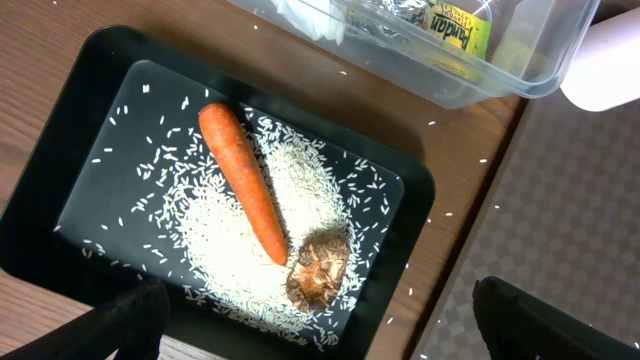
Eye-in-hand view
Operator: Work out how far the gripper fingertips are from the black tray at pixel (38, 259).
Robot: About 10.1 inches
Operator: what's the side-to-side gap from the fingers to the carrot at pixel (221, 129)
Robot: 2.9 inches to the left
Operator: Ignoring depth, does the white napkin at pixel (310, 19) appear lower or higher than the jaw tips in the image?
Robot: Higher
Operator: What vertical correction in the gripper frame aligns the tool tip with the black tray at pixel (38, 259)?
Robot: 3.4 inches down
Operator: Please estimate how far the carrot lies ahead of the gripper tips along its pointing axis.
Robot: About 6.3 inches
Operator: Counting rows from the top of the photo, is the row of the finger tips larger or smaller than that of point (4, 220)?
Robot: Larger
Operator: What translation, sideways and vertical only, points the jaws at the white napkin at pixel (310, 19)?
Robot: 0.3 inches to the left, 2.9 inches up
